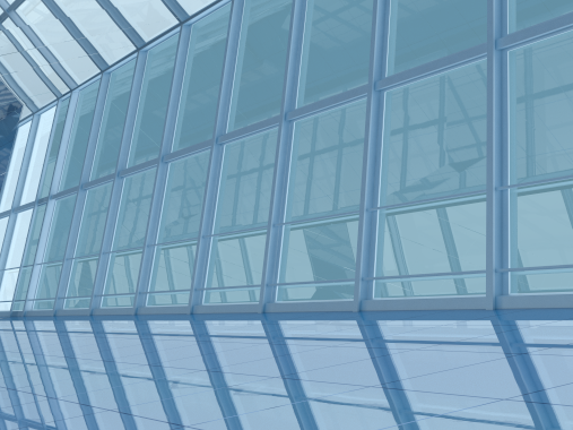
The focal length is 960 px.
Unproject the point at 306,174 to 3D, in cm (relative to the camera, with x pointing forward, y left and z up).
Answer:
(4015, -82, 157)

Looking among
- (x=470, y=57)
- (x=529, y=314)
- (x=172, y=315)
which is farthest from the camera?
(x=172, y=315)

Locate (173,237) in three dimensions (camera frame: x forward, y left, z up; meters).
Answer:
(35.90, 3.98, -0.72)

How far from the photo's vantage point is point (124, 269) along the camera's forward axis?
1396 inches

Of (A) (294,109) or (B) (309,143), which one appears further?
(B) (309,143)

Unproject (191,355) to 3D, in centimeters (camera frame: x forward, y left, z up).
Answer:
(812, 74, -100)

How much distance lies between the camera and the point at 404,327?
8.26m

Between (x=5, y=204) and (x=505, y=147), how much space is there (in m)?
14.6

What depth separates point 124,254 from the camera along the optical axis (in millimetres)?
35660

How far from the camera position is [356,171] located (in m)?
42.0

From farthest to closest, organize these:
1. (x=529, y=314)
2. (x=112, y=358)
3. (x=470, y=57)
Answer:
(x=470, y=57)
(x=112, y=358)
(x=529, y=314)

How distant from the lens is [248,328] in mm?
10146

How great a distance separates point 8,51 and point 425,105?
33.3m

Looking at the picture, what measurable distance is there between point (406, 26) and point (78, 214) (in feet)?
97.2

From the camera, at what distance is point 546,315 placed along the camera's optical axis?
784cm

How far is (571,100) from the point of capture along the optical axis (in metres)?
50.5

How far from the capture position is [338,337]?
8094 millimetres

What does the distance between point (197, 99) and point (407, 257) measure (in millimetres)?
11176

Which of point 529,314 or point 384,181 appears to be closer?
point 529,314

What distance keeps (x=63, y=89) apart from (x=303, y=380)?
16294 millimetres

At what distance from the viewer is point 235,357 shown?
762 cm

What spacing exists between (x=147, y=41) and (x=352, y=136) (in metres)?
25.4
